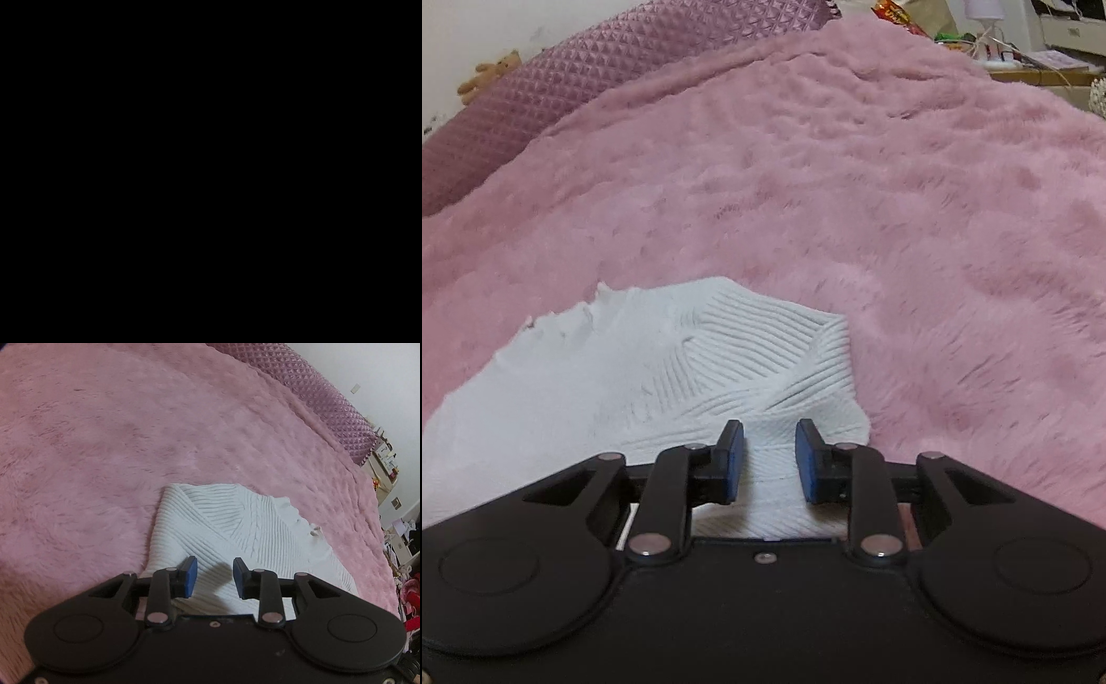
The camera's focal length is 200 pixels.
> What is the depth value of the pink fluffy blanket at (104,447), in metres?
0.163 m
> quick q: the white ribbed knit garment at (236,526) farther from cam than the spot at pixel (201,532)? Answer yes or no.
yes
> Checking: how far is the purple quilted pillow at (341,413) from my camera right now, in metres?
1.043 m
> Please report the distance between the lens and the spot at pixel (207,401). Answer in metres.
0.460 m
